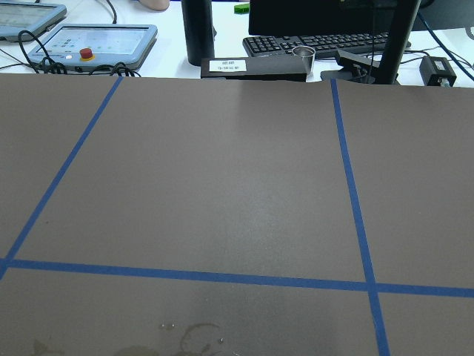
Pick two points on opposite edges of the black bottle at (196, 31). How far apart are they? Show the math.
Physical size: about 6.8 cm
Edge pixels: (185, 33), (213, 30)
Size in the image = sqrt((213 - 185)^2 + (33 - 30)^2) = 28 px
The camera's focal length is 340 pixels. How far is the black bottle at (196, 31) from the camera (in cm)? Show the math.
Depth = focal length * physical size / size in the image = 340 * 6.8 / 28 = 82.6 cm
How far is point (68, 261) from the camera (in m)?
0.382
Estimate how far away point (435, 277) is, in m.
0.363
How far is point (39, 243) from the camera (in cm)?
39.9
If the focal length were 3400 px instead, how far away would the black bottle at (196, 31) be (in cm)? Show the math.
Depth = focal length * physical size / size in the image = 3400 * 6.8 / 28 = 825.7 cm
